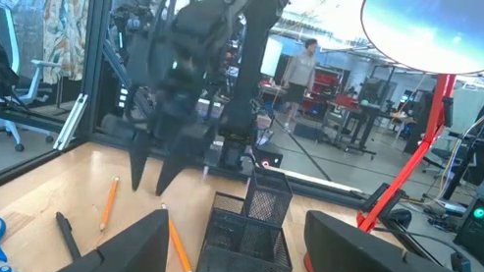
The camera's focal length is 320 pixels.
To line the gripper up with the pencil located at 177,239, it needs to move 0.046 m left.
Only counting the approach direction, the black pen located at 63,222 is forward of the fingertip plane by 0.282 m.
The approach depth from the fingertips to the pencil located at 177,239 is about 0.312 m.
With respect to the fingers, the black pen located at 63,222 is located on the left.
